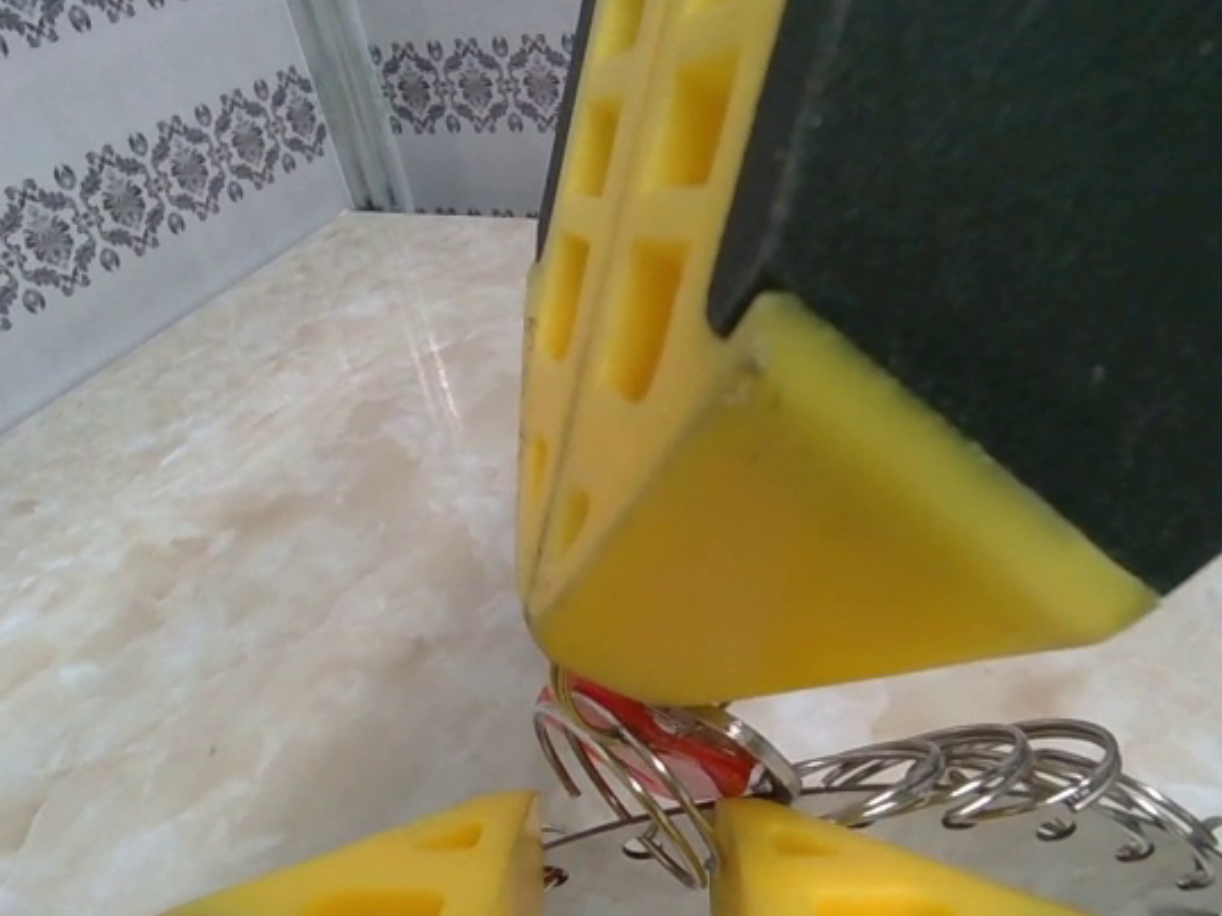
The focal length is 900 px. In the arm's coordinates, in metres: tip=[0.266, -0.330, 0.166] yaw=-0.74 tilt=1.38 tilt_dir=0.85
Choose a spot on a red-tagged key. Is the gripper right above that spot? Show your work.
Red-tagged key: at (669, 749)
Where the gripper would land: (627, 838)
Gap right in the picture ≈ 0.005 m
Gap up in the picture ≈ 0.010 m
Picture right, in the arm's axes = (cos(yaw), sin(yaw)) = (cos(-0.74), sin(-0.74)) = (0.738, -0.674)
Picture up, in the arm's axes = (-sin(yaw), cos(yaw)) = (0.674, 0.738)
Move = gap right × picture right + gap up × picture up = 0.005 × (0.738, -0.674) + 0.010 × (0.674, 0.738) = (0.010, 0.004) m
New position = tip + move = (0.266, -0.330) + (0.010, 0.004) = (0.276, -0.326) m
Length of the move = √(0.010² + 0.004²) = 0.011 m
Lined up (within 0.02 m)? 0.011 < 0.02, so yes
